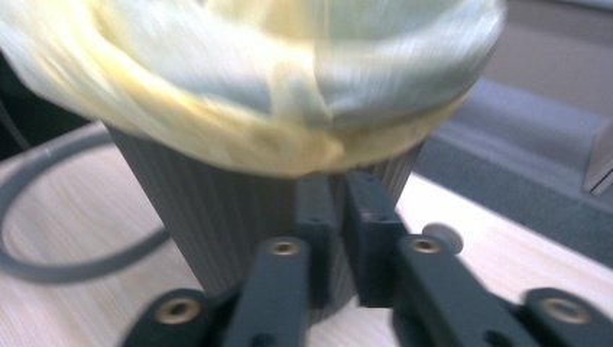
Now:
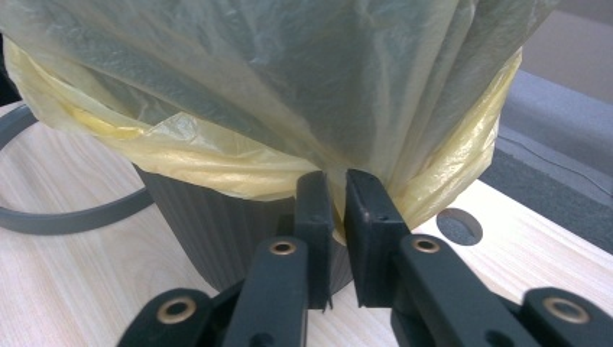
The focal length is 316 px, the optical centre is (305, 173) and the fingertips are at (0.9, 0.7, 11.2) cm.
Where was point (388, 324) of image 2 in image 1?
[387, 331]
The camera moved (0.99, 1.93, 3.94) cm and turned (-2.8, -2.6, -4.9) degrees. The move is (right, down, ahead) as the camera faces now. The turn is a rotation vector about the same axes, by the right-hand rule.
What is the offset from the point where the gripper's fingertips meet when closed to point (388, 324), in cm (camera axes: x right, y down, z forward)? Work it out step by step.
In image 1: (387, 331)
Lens distortion: small
Corrected for the turn = (387, 331) rotated by (2.8, 2.6, 4.9) degrees = (387, 321)
Disparity in y = 321 - 324 = -3 px, too small to triangulate
Estimated depth ≈ 26.7 cm
Right of the camera = (x - centre x) × depth / focal length = (388 - 305) × 26.7 / 316 = 7.0 cm
Down from the camera = (y - centre y) × depth / focal length = (324 - 173) × 26.7 / 316 = 12.8 cm
Offset = (right, down, depth) - fingertips = (7.0, 12.8, 26.7) - (0.9, 0.7, 11.2) = (6.1, 12.1, 15.5) cm
Would the fingertips close on that exact spot? no
